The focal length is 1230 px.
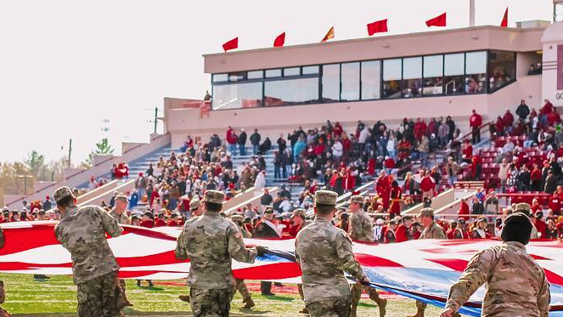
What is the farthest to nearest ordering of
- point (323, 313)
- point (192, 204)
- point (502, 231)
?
point (192, 204) → point (323, 313) → point (502, 231)

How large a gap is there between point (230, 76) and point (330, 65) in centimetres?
544

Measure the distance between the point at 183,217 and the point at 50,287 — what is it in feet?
39.1

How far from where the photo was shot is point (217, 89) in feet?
173

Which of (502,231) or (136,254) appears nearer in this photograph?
(502,231)

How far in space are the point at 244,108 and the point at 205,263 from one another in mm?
39738

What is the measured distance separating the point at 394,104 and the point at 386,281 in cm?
3464

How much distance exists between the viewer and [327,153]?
4258 cm

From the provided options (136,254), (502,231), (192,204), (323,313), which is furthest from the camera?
(192,204)

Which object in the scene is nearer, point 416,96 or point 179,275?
point 179,275

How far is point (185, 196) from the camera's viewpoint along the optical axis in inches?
1621

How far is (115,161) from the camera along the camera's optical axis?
5339 centimetres

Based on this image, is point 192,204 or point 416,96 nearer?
point 192,204

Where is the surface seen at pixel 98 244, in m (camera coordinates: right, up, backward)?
(-1.74, -0.82, -11.70)

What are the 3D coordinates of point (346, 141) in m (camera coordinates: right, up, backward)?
(2.23, 0.58, -42.40)

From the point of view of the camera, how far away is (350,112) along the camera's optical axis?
4727 cm

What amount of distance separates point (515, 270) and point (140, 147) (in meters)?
46.4

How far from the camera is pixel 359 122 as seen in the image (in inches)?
1782

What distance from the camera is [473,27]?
144 ft

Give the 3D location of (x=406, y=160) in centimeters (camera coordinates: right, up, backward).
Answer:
(404, -6, -4024)

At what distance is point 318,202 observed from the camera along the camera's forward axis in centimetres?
1064

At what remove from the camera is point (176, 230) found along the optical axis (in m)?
15.2

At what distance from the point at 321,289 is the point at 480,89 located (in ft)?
112
